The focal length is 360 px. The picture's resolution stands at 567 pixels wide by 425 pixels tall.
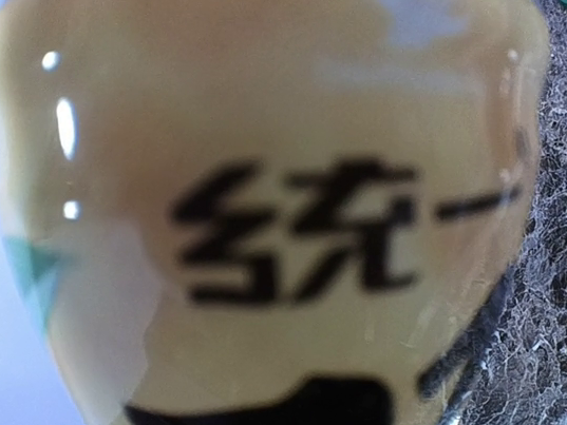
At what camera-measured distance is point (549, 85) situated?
28.5 centimetres

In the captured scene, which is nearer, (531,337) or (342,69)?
(342,69)

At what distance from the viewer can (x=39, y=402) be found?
0.448 m

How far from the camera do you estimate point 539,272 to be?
0.260m

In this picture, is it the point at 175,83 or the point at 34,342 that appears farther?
the point at 34,342

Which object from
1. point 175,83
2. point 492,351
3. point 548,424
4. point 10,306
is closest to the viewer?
point 175,83

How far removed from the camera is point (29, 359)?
1.449 feet

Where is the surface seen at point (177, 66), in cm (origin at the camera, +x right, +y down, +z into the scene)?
(-4.1, -5.6, 12.8)

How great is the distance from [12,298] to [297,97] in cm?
53.7

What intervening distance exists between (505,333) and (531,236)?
0.091 metres

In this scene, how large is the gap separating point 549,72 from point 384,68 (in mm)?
285

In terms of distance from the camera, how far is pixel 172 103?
0.427 ft

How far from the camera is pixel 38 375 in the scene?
17.69 inches

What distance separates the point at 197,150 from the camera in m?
0.132

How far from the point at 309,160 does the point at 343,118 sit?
22 millimetres

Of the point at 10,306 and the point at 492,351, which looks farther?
the point at 10,306

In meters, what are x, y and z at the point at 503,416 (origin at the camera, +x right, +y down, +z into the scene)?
(0.192, 0.178, 0.242)

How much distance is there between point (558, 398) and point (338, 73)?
29.8 centimetres

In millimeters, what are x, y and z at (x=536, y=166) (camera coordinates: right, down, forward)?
(240, -44, 284)

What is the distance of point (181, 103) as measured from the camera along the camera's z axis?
130mm

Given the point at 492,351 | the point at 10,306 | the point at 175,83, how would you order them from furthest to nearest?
1. the point at 10,306
2. the point at 492,351
3. the point at 175,83

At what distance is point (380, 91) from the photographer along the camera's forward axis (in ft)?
0.471
